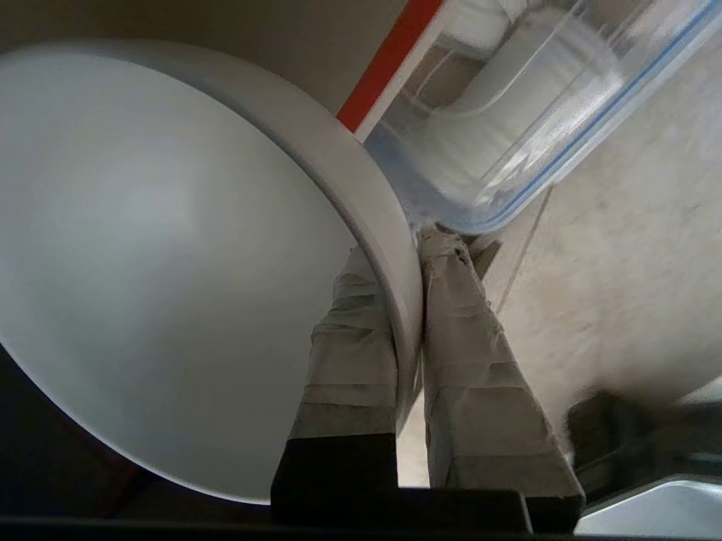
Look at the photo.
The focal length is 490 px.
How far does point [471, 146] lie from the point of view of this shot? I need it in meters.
It's about 0.354 meters away.
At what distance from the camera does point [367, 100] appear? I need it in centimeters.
It's about 17.5 centimeters away.
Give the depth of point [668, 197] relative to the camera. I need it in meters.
The camera is 0.550 meters from point [668, 197].
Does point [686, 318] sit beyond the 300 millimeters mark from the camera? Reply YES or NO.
YES.
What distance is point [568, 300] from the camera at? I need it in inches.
About 25.7 inches.
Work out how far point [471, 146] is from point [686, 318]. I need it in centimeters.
43.4 centimeters or so.
